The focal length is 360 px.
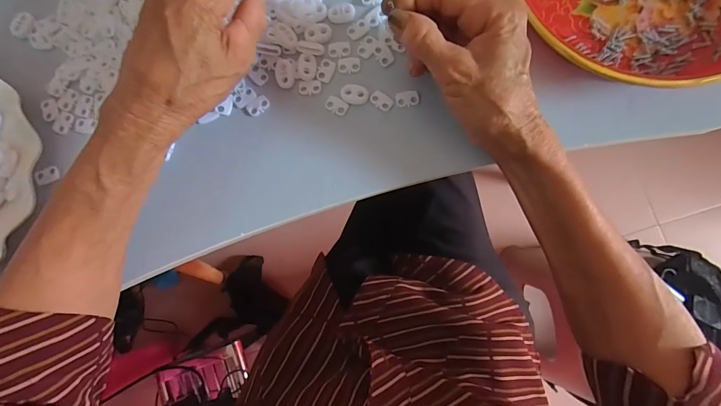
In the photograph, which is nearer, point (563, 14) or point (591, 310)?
point (591, 310)

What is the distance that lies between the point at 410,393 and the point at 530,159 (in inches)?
7.77

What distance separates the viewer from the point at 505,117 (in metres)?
0.216

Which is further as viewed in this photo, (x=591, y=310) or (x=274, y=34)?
(x=274, y=34)

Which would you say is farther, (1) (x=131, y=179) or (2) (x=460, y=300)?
(2) (x=460, y=300)

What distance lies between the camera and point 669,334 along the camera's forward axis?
220 millimetres

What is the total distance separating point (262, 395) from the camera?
340 mm

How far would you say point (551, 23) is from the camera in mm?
276

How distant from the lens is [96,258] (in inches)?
8.75

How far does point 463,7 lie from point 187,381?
2.935 feet

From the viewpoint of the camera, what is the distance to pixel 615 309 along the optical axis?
0.230 metres

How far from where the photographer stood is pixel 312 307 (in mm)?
399

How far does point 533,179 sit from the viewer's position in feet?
0.775

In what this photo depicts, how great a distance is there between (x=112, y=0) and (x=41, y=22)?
0.066m

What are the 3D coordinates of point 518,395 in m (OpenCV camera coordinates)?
(0.159, 0.193, 0.357)

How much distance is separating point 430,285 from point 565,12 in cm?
28.2

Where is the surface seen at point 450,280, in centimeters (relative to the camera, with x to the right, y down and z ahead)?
(10.0, 8.5, 39.3)

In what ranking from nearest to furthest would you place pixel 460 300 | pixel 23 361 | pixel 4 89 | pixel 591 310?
pixel 23 361 → pixel 591 310 → pixel 4 89 → pixel 460 300

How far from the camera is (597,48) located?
27.0 cm

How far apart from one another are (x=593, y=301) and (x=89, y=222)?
324 mm

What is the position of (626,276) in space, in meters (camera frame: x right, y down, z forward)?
(0.166, 0.046, 0.222)

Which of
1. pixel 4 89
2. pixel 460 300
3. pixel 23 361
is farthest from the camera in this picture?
pixel 460 300

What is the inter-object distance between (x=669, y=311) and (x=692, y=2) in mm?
230
